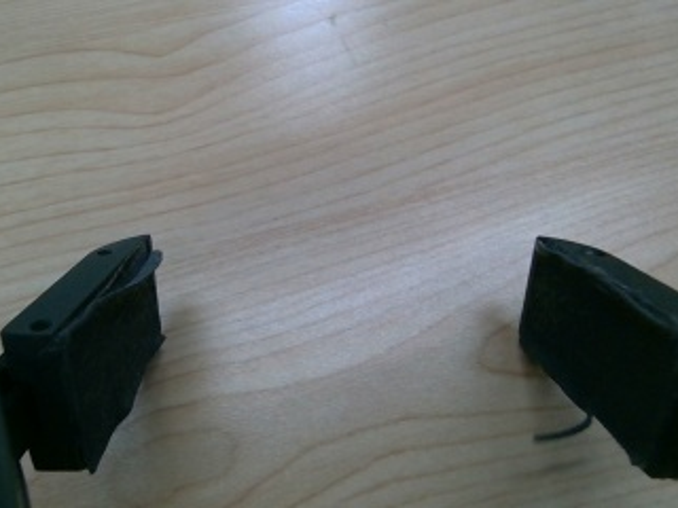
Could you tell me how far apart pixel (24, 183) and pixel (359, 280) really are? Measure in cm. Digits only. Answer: 9.7
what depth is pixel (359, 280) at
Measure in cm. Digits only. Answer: 11.2
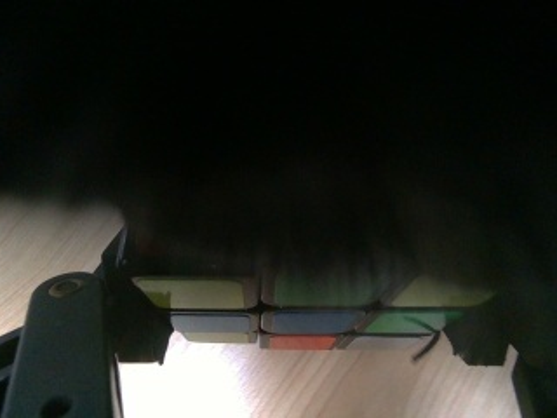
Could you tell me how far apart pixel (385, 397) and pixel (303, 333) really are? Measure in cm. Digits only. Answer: 5.9
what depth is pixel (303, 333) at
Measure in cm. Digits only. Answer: 9.3
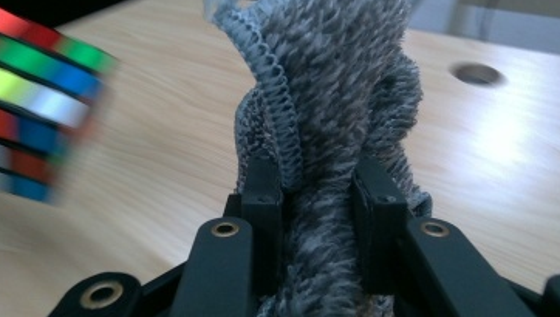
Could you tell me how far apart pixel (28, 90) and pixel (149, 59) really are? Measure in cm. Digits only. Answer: 29.4
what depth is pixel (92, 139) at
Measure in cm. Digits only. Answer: 30.5
